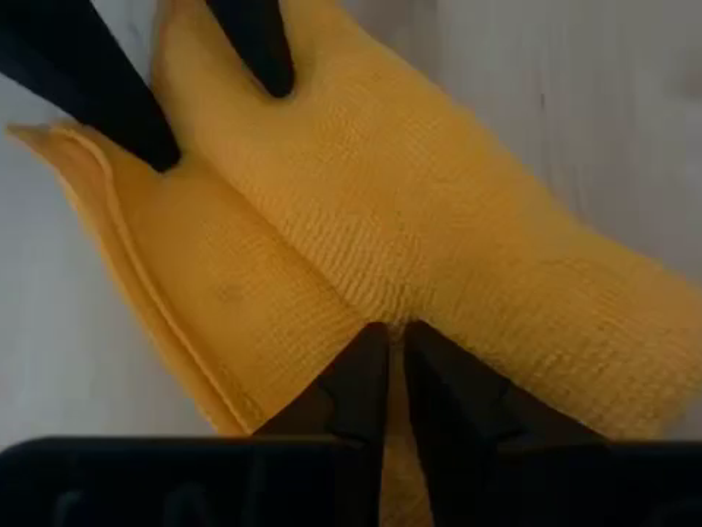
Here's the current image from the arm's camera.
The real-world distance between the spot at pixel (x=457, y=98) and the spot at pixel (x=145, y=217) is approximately 3.7 in.
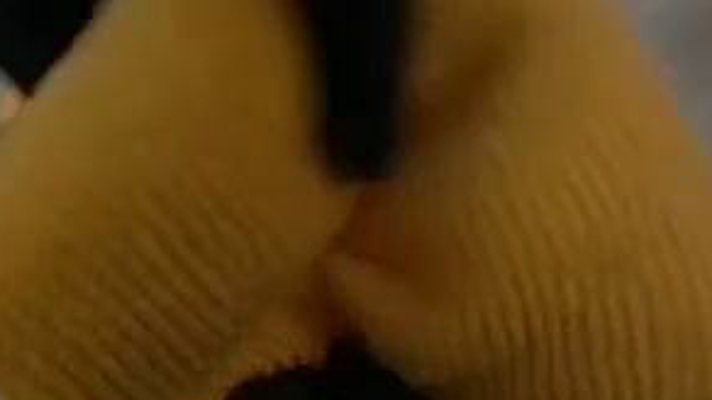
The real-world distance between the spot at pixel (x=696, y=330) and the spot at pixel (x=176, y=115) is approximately 2.3 in.
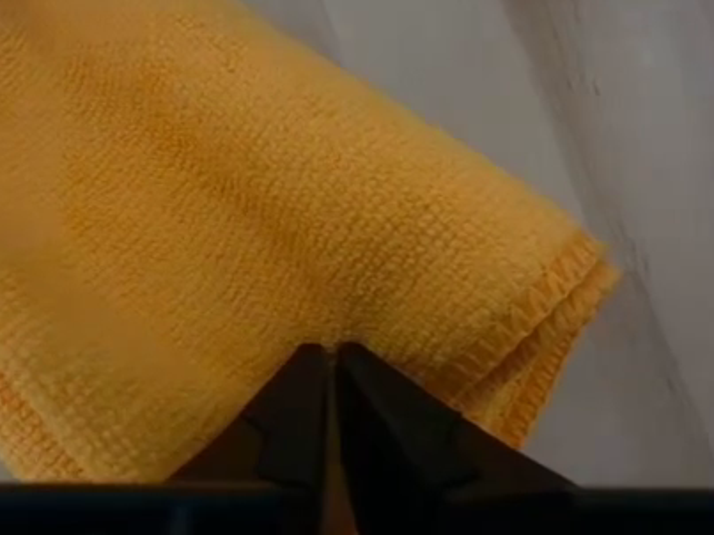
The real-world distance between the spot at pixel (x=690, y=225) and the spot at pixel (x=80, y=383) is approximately 4.6 in.
